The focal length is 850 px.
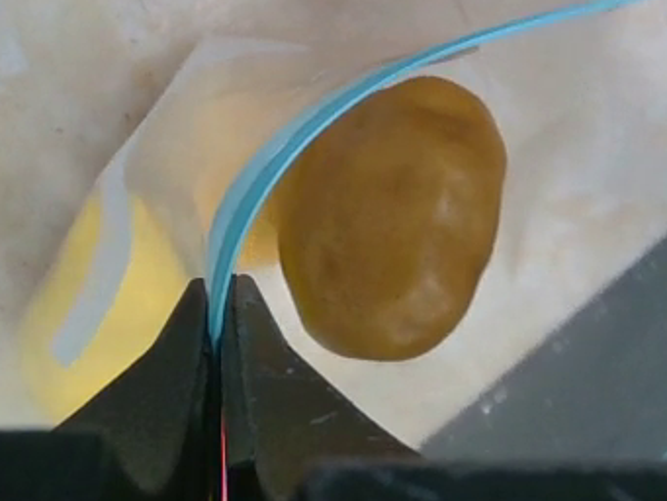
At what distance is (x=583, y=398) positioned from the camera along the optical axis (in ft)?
1.422

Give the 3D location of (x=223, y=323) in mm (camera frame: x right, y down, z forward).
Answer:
(-16, 10, 120)

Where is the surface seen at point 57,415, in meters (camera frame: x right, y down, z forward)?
(-0.112, 0.067, 0.337)

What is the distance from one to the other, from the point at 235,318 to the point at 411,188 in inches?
4.36

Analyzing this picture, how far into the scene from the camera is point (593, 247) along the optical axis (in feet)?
1.408

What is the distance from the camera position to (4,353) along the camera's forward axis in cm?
33.2

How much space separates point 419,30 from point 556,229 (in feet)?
0.386

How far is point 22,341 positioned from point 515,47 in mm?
257

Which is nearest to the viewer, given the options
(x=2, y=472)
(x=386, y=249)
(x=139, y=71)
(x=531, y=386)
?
(x=2, y=472)

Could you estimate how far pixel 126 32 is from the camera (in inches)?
13.20

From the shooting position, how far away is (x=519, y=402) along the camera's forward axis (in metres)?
0.421

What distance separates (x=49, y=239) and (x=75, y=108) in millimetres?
54

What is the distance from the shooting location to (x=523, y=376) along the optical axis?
1.382 ft

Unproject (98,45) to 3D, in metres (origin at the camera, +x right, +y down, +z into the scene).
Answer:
(-0.096, -0.083, 0.332)

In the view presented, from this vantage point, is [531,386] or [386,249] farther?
[531,386]

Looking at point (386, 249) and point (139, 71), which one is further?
point (139, 71)

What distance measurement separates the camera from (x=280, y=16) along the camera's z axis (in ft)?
1.176

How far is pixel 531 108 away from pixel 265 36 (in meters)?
0.134

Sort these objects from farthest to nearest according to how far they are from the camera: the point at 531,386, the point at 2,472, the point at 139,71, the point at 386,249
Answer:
1. the point at 531,386
2. the point at 139,71
3. the point at 386,249
4. the point at 2,472

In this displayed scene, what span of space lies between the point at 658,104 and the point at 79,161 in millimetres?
283

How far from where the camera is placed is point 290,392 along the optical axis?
94mm

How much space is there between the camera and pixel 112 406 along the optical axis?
0.289ft
